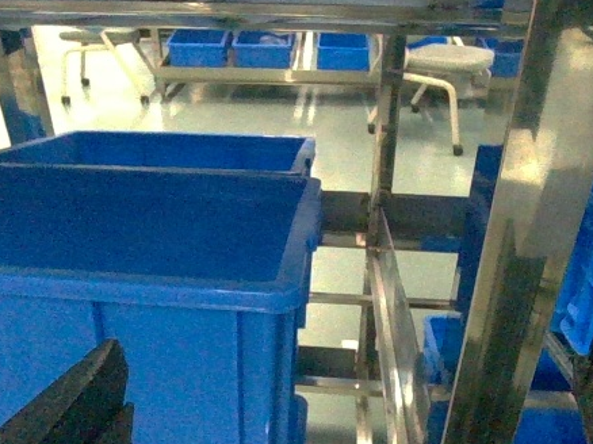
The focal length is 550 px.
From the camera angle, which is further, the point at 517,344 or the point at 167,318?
the point at 167,318

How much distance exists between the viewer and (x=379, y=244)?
0.97 metres

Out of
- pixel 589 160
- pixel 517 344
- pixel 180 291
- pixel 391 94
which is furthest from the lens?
pixel 391 94

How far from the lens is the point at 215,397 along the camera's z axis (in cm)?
39.6

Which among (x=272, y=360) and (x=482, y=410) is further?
(x=272, y=360)

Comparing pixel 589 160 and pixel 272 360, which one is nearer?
pixel 589 160

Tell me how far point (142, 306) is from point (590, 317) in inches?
17.35

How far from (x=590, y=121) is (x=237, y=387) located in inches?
11.31

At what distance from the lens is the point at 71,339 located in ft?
1.27

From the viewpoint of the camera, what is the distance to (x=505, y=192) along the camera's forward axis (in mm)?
229

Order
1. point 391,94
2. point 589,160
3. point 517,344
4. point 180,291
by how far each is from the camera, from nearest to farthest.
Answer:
point 589,160 < point 517,344 < point 180,291 < point 391,94

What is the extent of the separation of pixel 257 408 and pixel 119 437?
12.78 inches

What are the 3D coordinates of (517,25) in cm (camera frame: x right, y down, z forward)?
(9.7, -8.7, 24.0)

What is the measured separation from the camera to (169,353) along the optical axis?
1.265 feet

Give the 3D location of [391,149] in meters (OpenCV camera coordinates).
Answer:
(0.177, -0.134, 1.018)

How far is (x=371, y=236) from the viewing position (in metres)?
1.04

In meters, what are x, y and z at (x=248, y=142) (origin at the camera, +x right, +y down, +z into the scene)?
(-0.087, -0.145, 1.010)

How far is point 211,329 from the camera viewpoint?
14.73 inches

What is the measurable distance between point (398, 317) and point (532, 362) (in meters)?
0.41

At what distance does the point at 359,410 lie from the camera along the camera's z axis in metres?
1.21

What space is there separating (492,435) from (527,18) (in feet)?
0.70

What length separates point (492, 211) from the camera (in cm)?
23.6

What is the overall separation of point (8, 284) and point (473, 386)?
11.60 inches
